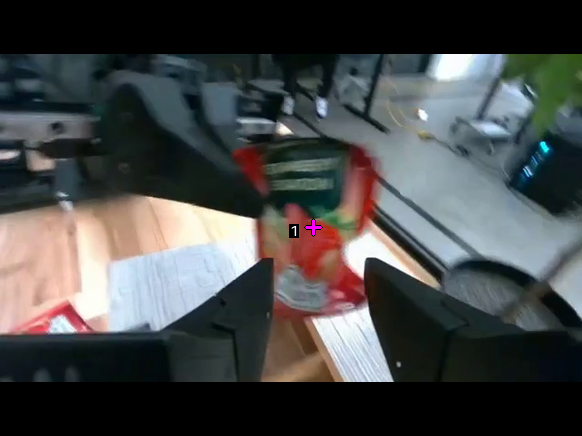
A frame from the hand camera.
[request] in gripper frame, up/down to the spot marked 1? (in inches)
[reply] 0.5 up
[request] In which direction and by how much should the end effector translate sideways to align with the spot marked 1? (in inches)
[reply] 0.2 left
